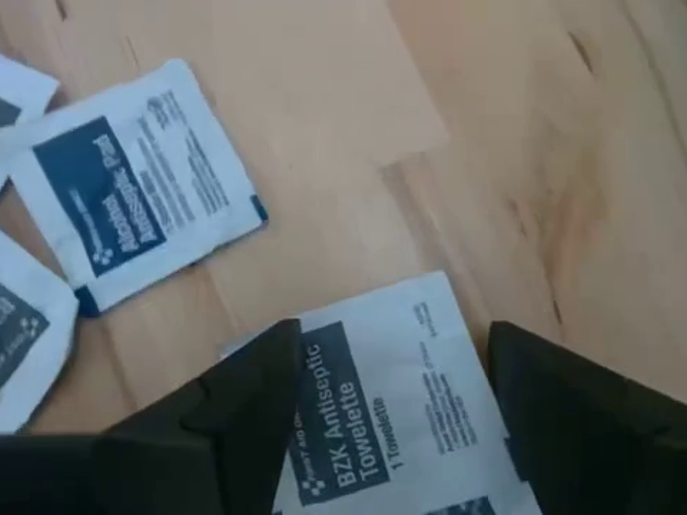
[INFO] point (79, 189) z-depth (mm): 115
[INFO] straight-line distance point (79, 189) to point (410, 143) (mm): 83
[INFO] Euclidean distance point (211, 198) to point (73, 162) (mm): 35
[INFO] distance point (312, 439) to point (620, 109) (mm): 117
[INFO] point (312, 439) distance from lens (mm): 107
[INFO] lens-to-point (211, 198) distance (mm): 116
[INFO] measured depth of point (454, 379) (mm): 111
